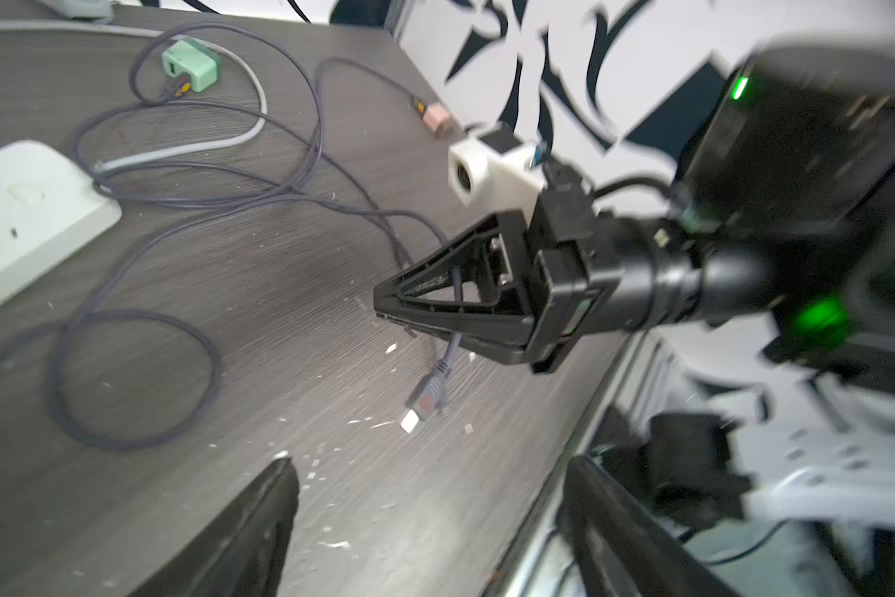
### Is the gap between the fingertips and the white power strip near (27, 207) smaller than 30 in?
yes

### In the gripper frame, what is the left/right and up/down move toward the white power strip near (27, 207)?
11.1 in left; 1.2 in up

